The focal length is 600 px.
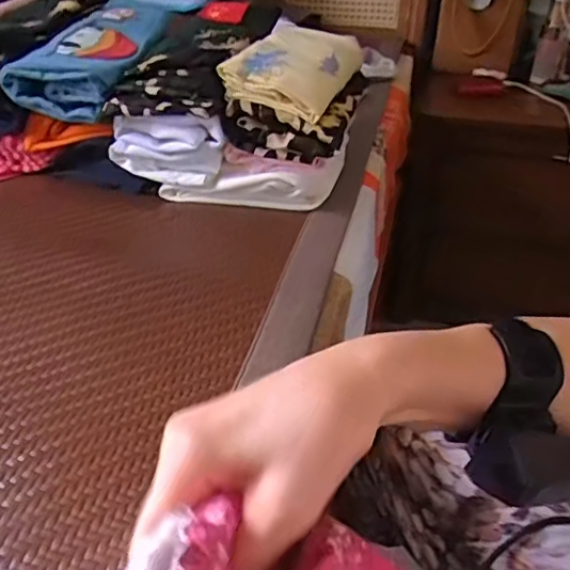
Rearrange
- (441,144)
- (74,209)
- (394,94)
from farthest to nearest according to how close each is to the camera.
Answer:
(441,144) > (394,94) > (74,209)

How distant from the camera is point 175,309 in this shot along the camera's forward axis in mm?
509

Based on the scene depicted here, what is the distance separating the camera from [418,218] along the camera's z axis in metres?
1.376

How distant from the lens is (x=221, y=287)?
54.6 cm

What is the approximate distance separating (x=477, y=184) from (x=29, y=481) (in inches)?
41.07

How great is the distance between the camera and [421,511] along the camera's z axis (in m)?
0.511

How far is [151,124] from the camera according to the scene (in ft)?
2.041

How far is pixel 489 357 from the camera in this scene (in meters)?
0.297

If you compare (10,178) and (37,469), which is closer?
(37,469)

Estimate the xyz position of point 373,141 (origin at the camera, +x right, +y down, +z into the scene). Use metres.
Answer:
(0.123, -0.201, 0.845)

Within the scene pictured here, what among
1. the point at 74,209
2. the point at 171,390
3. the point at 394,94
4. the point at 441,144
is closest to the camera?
the point at 171,390

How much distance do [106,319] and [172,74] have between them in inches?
10.66

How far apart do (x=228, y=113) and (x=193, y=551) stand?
0.487m

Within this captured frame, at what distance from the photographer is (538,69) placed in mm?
1245

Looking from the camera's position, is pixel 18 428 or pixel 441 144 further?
pixel 441 144

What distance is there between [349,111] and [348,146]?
0.418 feet

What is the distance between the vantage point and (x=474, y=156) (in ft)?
3.729

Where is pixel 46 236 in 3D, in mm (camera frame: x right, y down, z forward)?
(-243, -49, 615)

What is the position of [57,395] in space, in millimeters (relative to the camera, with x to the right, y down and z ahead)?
(-159, 77, 422)

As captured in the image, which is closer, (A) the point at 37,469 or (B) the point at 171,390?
(A) the point at 37,469

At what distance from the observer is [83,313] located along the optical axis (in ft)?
1.640

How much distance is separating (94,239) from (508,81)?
87.4cm

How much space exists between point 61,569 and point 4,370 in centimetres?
17.3
